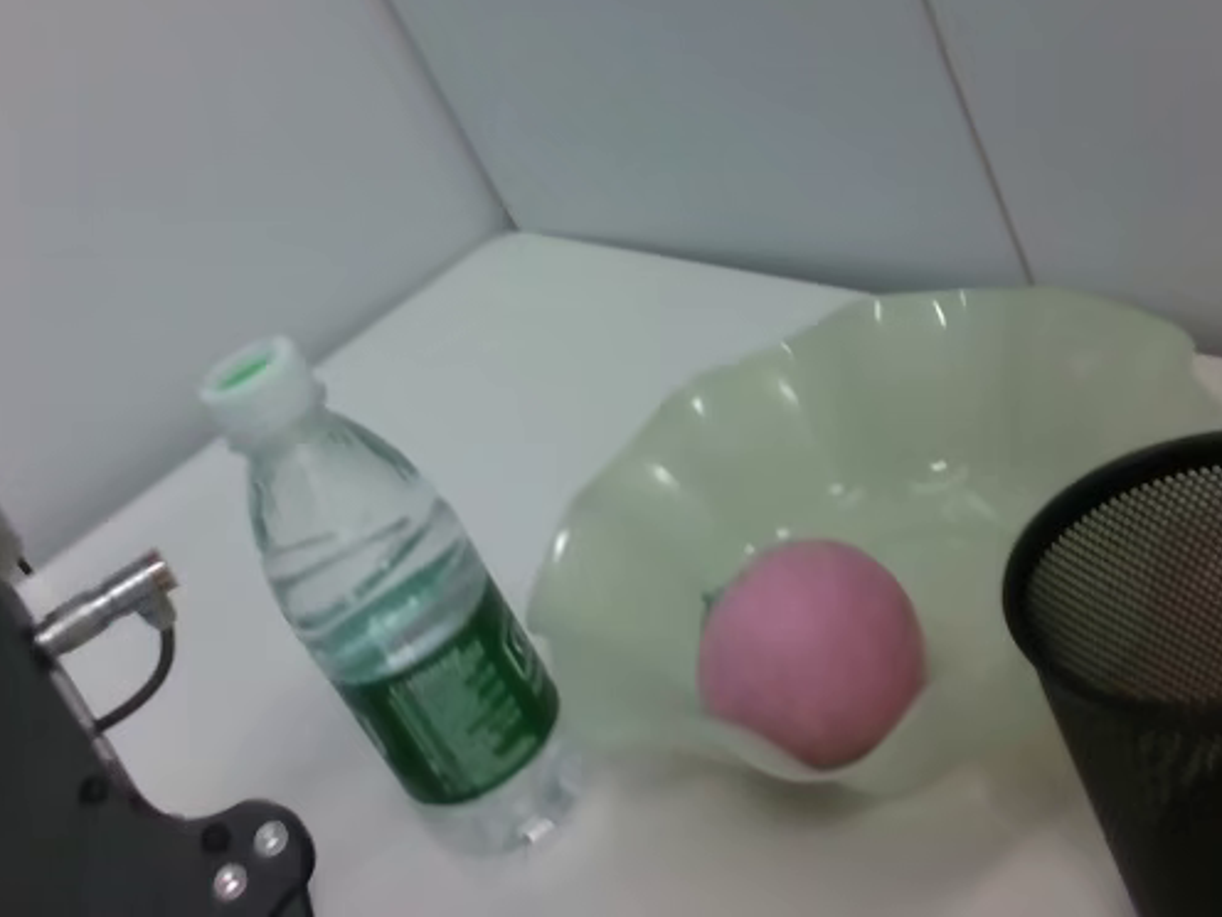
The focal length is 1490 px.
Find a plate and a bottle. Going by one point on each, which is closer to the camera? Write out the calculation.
Plate: pixel (949, 474), depth ~ 51.7 cm
Bottle: pixel (400, 639), depth ~ 43.9 cm
Compare the depths: 43.9 < 51.7
Answer: bottle
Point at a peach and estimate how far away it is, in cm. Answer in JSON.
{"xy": [814, 649], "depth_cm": 41.4}
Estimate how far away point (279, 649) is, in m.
0.647
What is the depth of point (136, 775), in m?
0.617
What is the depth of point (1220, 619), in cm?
35.3
